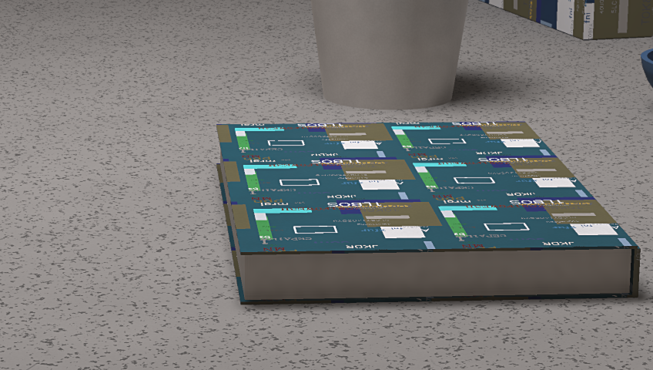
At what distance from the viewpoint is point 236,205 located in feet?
2.24

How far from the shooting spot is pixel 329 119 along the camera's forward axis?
35.58 inches

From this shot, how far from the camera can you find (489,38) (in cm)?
112.1

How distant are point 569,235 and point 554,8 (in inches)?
20.48

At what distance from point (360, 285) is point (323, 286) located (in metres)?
0.01

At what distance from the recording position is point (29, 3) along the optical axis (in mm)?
1229

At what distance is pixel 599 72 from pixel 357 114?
0.557 feet

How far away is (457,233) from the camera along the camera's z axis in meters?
0.65

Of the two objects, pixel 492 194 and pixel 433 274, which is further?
pixel 492 194

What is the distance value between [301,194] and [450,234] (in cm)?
7.2

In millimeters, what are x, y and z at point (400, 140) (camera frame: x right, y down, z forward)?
(30, -18, 784)

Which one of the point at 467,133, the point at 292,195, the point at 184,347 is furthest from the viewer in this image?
the point at 467,133

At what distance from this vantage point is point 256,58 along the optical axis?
3.458ft

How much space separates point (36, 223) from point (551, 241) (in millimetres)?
199

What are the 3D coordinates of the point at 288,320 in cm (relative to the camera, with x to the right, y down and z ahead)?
(-1.2, 4.3, 61.5)

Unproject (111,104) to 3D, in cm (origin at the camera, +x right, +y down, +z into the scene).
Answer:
(-10.3, -3.8, 93.2)

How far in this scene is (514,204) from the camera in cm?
68.7

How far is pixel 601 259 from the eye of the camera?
640 millimetres

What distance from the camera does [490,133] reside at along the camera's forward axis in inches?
31.41

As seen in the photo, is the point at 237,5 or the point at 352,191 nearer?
the point at 352,191

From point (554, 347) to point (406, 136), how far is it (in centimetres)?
21.4

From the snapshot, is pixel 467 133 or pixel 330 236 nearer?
pixel 330 236

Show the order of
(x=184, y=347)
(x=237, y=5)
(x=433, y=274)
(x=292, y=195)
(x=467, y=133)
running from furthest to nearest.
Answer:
(x=237, y=5)
(x=467, y=133)
(x=292, y=195)
(x=433, y=274)
(x=184, y=347)
